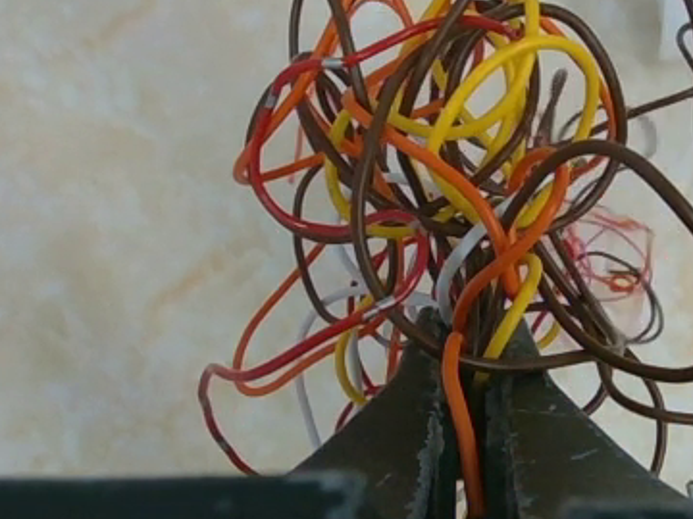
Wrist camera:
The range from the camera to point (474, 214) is 5 in.
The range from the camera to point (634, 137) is 16 in.
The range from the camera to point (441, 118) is 5 in.
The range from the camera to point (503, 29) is 5 in.
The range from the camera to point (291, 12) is 18 in.
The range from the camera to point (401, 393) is 4 in.
